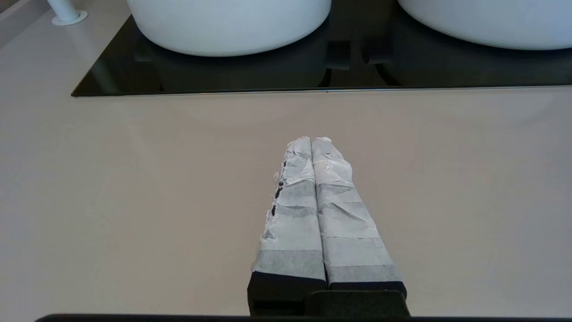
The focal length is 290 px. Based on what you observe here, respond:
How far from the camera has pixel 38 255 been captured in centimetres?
23.5

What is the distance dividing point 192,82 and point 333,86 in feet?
0.590

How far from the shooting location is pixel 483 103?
333mm

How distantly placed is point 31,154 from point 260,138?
0.243 meters

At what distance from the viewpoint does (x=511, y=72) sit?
1.191 feet

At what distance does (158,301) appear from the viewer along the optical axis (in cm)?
21.0

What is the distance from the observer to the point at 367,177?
27.3 cm

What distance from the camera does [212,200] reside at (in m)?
0.263

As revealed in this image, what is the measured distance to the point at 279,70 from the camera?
388 mm

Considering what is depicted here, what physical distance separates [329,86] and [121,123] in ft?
0.817

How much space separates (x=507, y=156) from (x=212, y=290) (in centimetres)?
29.7

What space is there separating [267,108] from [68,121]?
9.19 inches

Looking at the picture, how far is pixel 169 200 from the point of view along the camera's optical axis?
0.264m

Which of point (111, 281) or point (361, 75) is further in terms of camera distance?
point (361, 75)

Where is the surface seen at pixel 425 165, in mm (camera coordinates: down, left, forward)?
(0, -134, 280)

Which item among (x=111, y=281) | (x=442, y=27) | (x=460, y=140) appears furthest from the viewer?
(x=442, y=27)

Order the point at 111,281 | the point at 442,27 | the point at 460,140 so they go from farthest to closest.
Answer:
the point at 442,27
the point at 460,140
the point at 111,281

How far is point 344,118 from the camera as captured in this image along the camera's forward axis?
326 millimetres

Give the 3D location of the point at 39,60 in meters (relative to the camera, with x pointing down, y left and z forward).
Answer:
(-0.153, 0.361, 0.423)

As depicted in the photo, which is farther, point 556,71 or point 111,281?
point 556,71

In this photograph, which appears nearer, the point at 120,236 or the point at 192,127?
the point at 120,236

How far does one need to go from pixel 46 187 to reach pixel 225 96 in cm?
20.4

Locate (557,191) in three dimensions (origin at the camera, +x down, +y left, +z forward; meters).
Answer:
(0.024, -0.241, 0.257)
